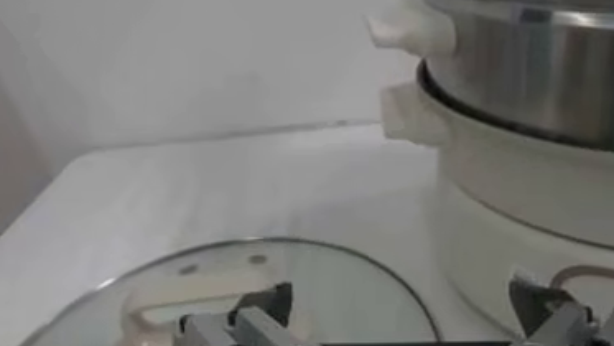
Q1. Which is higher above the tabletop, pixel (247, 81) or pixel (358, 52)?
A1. pixel (358, 52)

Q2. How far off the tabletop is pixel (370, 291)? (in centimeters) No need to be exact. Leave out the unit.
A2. 0

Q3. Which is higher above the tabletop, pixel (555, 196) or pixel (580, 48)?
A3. pixel (580, 48)

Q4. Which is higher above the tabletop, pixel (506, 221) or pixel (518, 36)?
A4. pixel (518, 36)

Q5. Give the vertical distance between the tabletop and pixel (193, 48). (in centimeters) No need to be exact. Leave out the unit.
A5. 11

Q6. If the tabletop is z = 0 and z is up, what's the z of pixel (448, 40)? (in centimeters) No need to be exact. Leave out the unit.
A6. 19

